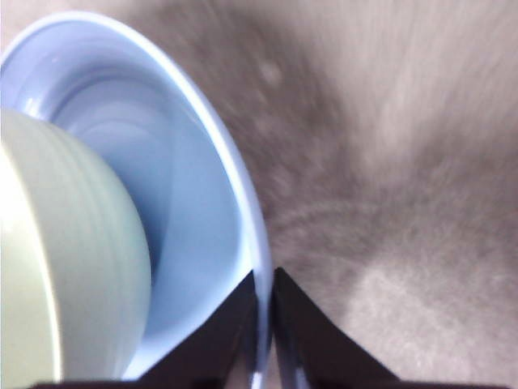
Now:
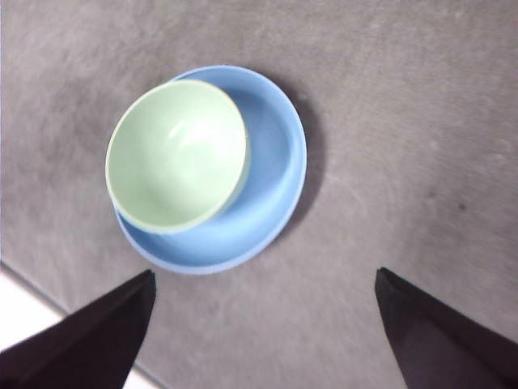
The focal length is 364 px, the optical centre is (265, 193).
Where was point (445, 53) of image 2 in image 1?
out of view
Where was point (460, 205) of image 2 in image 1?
out of view
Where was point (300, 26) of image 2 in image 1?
out of view
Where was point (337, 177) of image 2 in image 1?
[379, 269]
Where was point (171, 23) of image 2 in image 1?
out of view
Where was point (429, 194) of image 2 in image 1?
out of view
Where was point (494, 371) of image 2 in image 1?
on the gripper
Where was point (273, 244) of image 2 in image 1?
out of view
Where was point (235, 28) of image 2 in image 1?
out of view
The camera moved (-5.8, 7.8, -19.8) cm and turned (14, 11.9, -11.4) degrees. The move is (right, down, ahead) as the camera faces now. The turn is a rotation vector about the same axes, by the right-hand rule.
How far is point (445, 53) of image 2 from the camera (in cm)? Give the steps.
Match in image 1: out of view, so can't triangulate
Estimated depth ~ 31.4 cm
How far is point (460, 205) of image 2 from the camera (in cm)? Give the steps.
Match in image 1: out of view, so can't triangulate
Estimated depth ~ 28.7 cm
